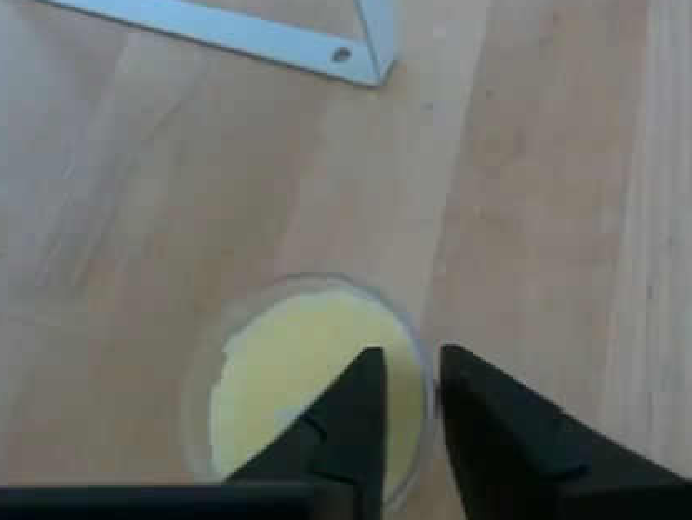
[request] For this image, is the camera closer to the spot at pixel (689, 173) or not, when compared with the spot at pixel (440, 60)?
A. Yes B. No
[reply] A
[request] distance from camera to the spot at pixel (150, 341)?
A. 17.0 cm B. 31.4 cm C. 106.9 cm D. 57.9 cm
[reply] A
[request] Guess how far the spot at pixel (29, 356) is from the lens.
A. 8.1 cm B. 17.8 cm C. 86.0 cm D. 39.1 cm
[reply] B
